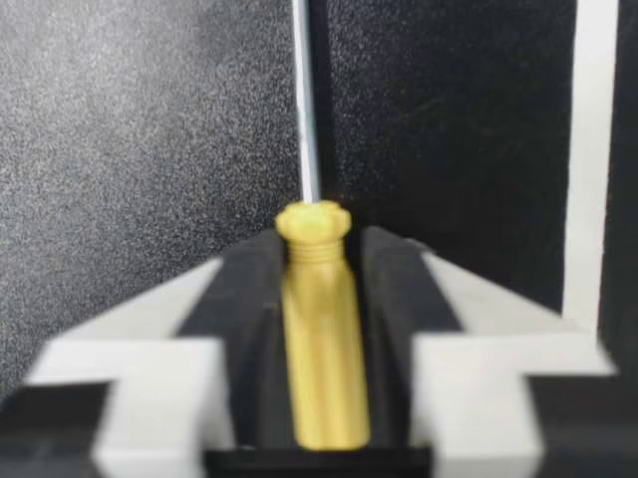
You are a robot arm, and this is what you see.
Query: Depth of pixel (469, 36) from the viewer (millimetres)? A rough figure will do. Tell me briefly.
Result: Looks like 148 mm.
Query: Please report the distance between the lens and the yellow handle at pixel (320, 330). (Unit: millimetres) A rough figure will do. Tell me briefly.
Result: About 134 mm from the camera.
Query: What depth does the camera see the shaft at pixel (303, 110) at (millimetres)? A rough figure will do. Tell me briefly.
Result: 154 mm from the camera.
